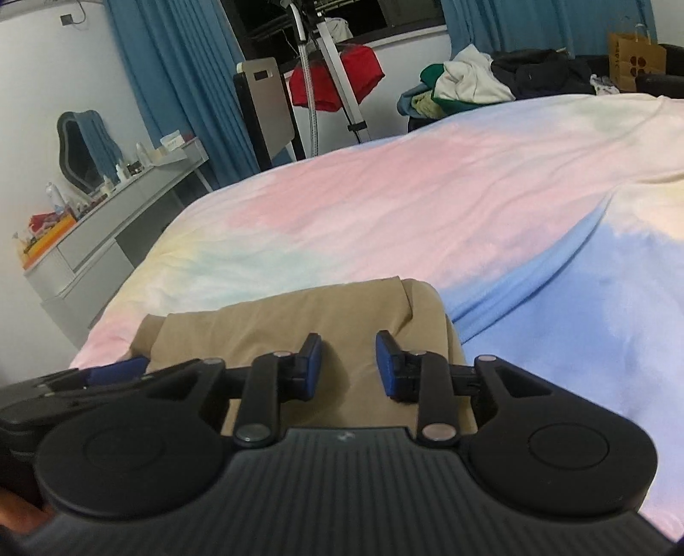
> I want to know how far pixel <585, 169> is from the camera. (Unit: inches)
approx. 10.3 in
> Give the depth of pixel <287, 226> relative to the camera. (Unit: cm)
approx. 39.0 cm
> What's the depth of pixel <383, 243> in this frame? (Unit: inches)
approx. 11.2 in
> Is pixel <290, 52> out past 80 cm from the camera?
yes
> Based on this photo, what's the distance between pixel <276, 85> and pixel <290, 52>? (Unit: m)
approx. 1.018 m
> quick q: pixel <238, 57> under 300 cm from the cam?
yes
